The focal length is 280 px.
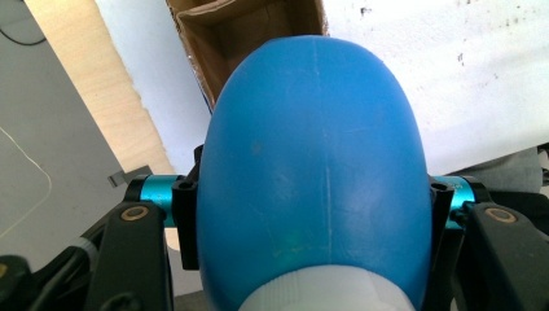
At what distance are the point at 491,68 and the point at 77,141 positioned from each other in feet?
3.937

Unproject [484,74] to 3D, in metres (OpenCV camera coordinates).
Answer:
(0.280, -0.108, 0.371)

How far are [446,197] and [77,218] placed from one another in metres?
1.362

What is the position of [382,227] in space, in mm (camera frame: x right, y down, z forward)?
(25, 16, 64)

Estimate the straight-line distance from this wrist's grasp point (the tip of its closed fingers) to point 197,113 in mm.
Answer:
298

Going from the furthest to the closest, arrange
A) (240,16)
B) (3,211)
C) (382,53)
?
(3,211)
(382,53)
(240,16)

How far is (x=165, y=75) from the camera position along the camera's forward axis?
1.193 ft

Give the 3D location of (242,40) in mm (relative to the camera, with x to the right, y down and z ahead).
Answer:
(-39, -140, 342)

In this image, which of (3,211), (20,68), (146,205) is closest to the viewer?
(146,205)

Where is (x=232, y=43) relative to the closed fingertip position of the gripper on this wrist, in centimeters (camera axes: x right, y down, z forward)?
(-6.1, -14.4, 22.8)

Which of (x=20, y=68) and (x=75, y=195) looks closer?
(x=20, y=68)

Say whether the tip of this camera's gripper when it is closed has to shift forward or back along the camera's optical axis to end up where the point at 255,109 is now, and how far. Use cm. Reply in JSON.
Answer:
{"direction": "back", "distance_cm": 4.2}

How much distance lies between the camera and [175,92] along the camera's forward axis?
0.372 m

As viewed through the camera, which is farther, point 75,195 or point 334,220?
point 75,195

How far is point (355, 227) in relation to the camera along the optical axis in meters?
0.062

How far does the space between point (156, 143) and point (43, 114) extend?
0.881m

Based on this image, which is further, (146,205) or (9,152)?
(9,152)

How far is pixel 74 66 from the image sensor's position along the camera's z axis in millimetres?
359

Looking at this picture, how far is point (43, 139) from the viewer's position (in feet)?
3.307

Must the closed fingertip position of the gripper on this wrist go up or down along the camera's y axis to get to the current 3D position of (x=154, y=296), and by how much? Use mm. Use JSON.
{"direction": "down", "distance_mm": 18}

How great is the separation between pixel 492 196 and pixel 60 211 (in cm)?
139.3

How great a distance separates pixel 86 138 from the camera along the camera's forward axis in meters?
1.015

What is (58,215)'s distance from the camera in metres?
1.114

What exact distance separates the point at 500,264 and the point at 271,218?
1.89 inches

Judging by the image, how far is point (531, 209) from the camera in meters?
0.495

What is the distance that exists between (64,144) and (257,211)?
122.2cm

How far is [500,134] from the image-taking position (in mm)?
401
